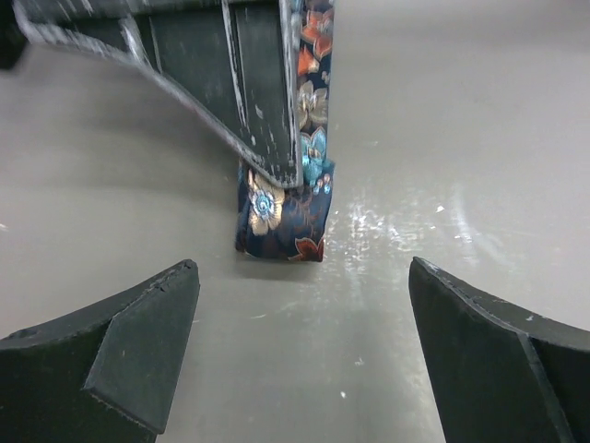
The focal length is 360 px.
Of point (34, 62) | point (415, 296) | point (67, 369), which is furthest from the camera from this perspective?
point (34, 62)

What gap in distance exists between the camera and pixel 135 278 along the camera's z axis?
181 millimetres

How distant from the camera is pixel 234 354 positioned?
17.1 centimetres

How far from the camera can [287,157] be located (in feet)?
0.511

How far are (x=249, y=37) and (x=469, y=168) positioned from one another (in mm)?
143

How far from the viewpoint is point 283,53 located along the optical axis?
14.4 centimetres

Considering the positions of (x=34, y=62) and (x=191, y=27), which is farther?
(x=34, y=62)

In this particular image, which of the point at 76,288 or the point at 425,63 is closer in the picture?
the point at 76,288

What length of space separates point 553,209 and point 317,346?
0.507ft

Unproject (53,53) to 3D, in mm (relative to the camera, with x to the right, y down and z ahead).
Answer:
(-155, -107, 225)

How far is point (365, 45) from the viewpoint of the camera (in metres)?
0.236

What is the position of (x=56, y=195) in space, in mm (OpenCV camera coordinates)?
(-132, -15, 194)

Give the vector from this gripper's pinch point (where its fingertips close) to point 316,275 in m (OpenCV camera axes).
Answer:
(0.008, 0.008, 0.036)

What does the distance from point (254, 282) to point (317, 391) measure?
59mm

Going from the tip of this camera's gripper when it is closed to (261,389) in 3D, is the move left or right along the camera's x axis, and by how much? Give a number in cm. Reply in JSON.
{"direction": "left", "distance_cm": 1.9}

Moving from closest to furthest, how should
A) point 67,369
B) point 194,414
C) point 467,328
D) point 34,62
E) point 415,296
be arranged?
point 67,369
point 467,328
point 415,296
point 194,414
point 34,62

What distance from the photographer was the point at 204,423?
0.528ft

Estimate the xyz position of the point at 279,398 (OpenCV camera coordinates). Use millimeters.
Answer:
(-9, 81, 166)

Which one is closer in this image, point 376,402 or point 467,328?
point 467,328

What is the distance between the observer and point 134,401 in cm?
9.5

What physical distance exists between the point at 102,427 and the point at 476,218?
191 millimetres

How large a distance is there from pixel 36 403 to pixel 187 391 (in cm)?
11.3

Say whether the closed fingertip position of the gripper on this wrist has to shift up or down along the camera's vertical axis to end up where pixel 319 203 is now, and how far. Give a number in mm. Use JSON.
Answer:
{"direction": "up", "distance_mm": 27}

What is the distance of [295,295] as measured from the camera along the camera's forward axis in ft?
0.595

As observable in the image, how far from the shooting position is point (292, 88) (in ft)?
0.489

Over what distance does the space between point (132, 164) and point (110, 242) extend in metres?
0.046

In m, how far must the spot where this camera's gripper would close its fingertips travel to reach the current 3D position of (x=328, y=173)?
0.046
